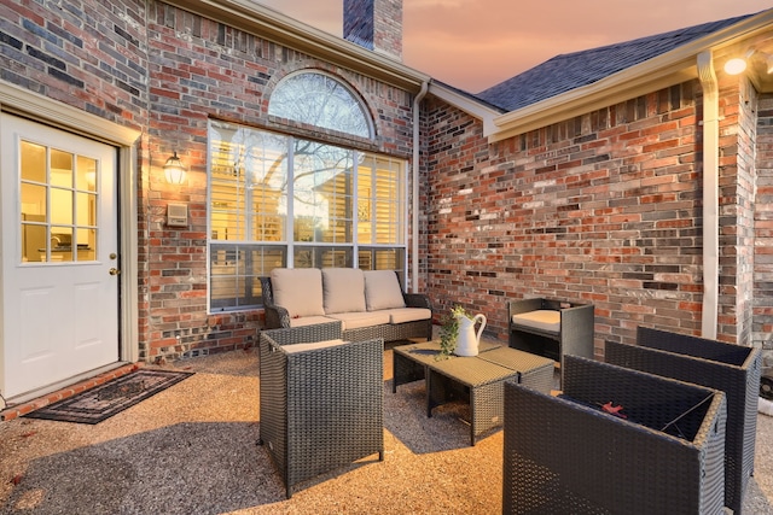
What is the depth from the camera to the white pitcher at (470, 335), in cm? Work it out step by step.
Opposite edges: (463, 314), (463, 356)
Actual span across the view ≈ 32.5 cm
Span in pixels = 356 - 314 = 42 px
Focal length ≈ 360 px
Depth = focal length * actual span / span in pixels = 360 * 32.5 / 42 = 278.6 cm
